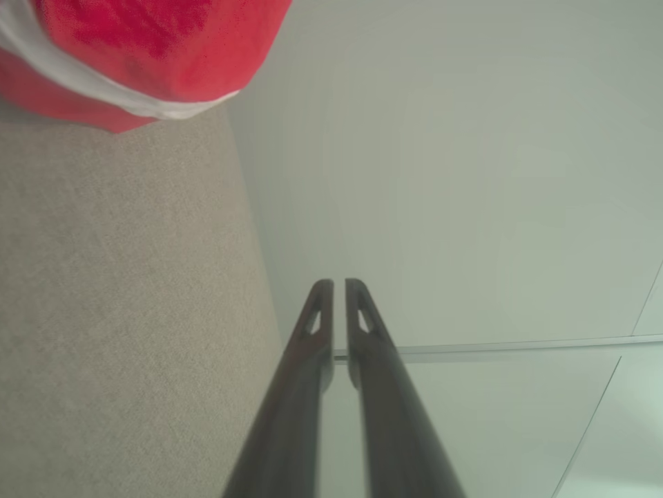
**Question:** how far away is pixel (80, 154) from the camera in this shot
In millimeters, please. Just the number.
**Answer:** 165

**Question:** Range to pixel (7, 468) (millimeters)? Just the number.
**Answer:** 130

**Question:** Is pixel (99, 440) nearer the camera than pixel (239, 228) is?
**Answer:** yes

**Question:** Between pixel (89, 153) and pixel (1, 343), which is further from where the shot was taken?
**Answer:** pixel (89, 153)

